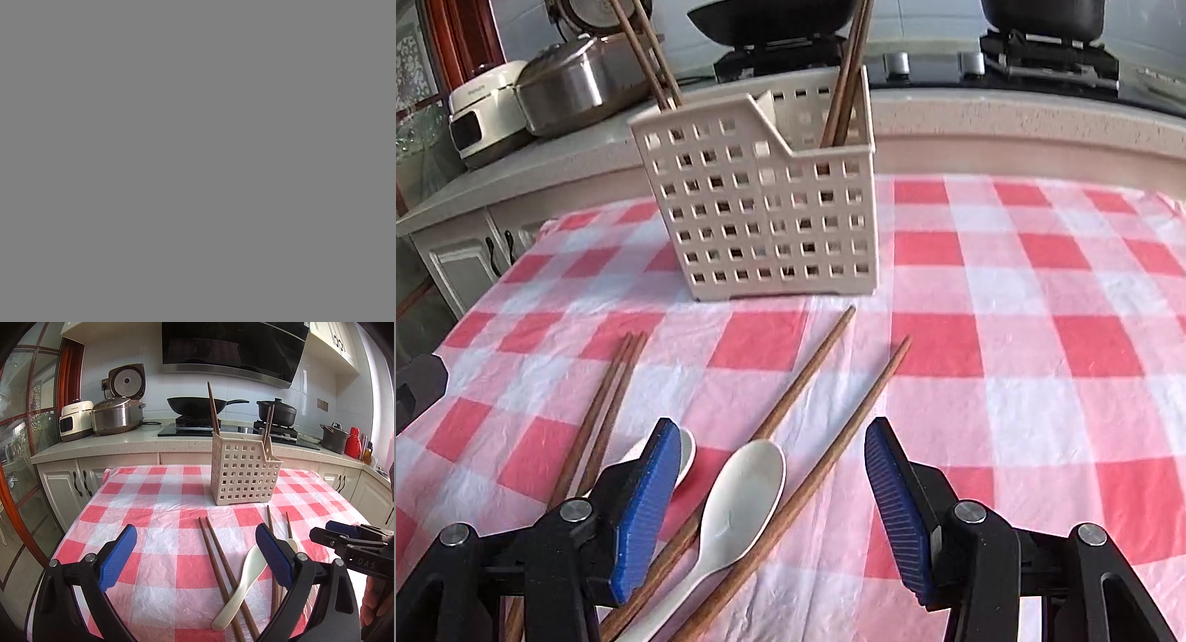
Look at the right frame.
- range the cream perforated utensil holder at pixel <768, 199> to the white spoon at pixel <731, 519>: 0.19 m
- range the spot at pixel <1048, 427> to the spot at pixel <727, 374>: 0.19 m
- range the spot at pixel <548, 45> to the spot at pixel <433, 305>: 0.86 m
- range the spot at pixel <663, 354> to the spot at pixel <710, 378>: 0.05 m
- relative depth the spot at pixel <548, 45> wrt the white spoon at pixel <731, 519>: 0.76 m
- the spot at pixel <433, 305> farther than the spot at pixel <663, 354> by: 0.67 m
